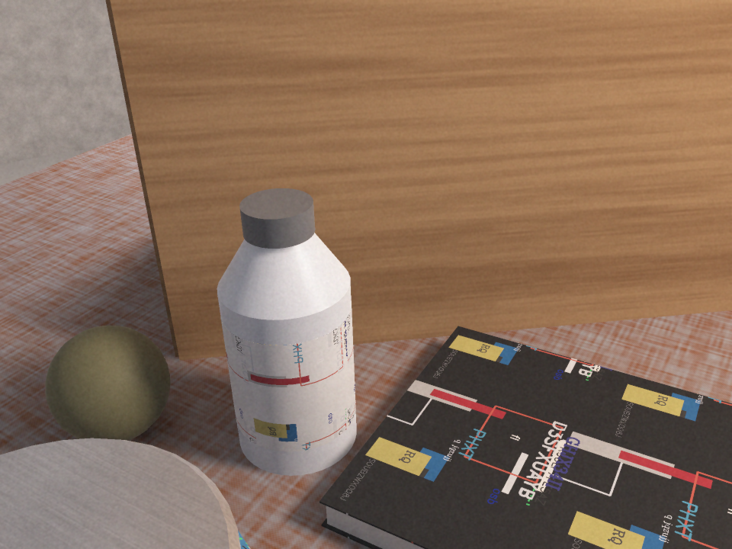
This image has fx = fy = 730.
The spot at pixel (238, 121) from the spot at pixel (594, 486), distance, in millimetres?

Best guess: 230 millimeters.

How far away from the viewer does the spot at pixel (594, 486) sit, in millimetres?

It's roughly 305 millimeters from the lens.

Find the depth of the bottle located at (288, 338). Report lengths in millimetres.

Roughly 295 millimeters from the viewpoint.

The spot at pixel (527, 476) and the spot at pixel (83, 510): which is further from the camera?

It would be the spot at pixel (527, 476).

